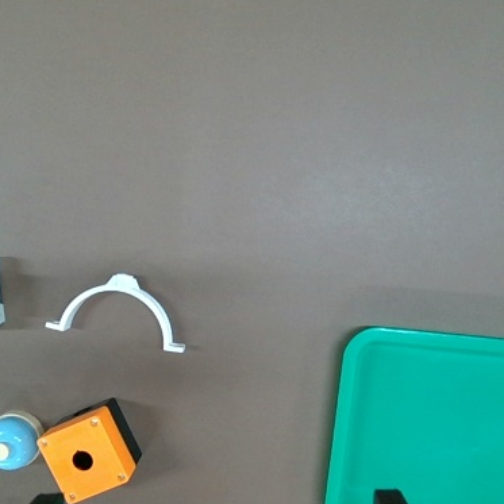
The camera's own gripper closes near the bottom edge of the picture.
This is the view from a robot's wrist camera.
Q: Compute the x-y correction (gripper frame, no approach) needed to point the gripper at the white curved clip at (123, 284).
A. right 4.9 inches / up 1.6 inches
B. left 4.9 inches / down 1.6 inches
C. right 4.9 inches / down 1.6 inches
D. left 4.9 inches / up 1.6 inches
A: D.
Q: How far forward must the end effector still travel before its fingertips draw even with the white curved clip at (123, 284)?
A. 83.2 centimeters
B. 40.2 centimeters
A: B.
